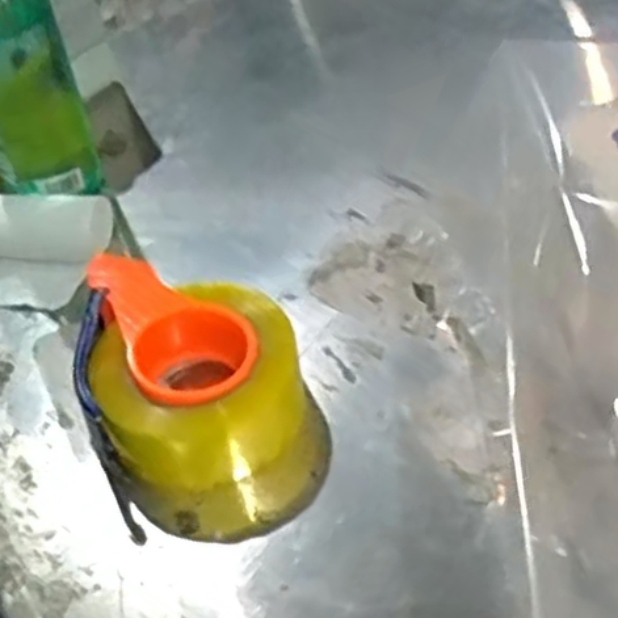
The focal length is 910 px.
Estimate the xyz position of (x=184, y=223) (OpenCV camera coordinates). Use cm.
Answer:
(-10.1, -6.9, 73.7)

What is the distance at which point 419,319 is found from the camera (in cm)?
62.5

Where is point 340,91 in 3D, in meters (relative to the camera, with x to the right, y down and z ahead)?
(0.029, -0.203, 0.857)

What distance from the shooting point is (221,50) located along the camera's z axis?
0.92m

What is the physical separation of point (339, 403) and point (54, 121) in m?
0.34

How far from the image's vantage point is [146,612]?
1.605 feet

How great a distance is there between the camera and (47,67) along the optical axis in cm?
69.9

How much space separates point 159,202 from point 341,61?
257mm

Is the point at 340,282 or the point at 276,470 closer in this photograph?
the point at 276,470

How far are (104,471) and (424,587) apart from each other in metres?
0.20

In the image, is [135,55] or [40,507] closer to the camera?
[40,507]

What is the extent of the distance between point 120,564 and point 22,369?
0.18 meters

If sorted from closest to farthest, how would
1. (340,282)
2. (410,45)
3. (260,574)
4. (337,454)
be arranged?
(260,574) → (337,454) → (340,282) → (410,45)

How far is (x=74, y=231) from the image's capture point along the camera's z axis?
69.0 centimetres

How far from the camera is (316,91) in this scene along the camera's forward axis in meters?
0.86

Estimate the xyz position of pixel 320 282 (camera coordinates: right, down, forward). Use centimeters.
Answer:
(0.8, -1.9, 66.5)

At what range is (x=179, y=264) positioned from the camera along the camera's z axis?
2.304ft

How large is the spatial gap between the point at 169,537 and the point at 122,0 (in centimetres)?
72.9

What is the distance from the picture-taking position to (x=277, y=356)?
1.869 ft

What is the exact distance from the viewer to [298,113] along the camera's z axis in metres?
0.84

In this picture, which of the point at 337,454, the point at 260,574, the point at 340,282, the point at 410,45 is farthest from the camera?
the point at 410,45

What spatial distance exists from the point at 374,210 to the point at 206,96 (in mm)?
242

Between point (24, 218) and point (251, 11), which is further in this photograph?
point (251, 11)
